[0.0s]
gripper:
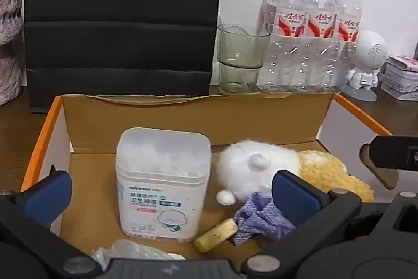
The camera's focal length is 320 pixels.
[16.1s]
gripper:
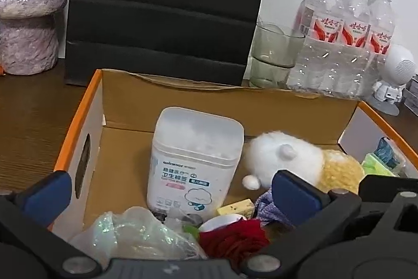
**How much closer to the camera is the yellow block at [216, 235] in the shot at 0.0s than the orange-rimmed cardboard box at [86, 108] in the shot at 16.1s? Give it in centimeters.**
3.7 centimetres

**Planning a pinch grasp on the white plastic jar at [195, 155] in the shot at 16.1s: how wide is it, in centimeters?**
about 6.3 centimetres

